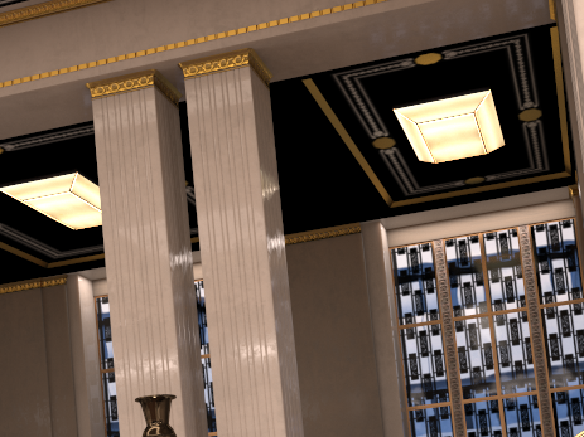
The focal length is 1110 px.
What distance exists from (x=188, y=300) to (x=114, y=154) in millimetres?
1678

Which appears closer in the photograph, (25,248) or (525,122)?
(525,122)

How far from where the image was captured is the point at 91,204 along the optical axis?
15640 mm

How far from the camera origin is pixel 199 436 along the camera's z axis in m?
11.2

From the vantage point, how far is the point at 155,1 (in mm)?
11900

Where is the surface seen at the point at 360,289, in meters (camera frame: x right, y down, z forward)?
(1.08, 1.11, 17.68)

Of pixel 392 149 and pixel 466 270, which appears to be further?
pixel 466 270

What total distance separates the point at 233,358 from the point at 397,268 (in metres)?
7.77

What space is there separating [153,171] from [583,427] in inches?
342

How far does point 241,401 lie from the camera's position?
10758 millimetres

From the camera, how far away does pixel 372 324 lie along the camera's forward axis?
17.6 metres

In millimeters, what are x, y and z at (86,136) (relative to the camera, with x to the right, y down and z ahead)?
(-2477, -960, 13825)

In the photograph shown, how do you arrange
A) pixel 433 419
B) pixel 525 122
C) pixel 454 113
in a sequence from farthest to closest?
pixel 433 419 > pixel 525 122 > pixel 454 113

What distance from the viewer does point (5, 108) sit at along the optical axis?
12.4 metres

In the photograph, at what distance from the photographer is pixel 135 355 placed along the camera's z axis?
36.7ft

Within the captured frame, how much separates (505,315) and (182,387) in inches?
314

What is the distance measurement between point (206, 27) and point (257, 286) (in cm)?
268

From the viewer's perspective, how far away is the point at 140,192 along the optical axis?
11614 millimetres

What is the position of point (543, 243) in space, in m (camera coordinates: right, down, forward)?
(3.96, 0.40, 17.76)

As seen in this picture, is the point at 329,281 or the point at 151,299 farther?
the point at 329,281

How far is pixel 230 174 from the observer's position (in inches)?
449

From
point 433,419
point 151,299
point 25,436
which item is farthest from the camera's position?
point 25,436

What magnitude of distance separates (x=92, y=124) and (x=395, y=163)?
4.65 meters
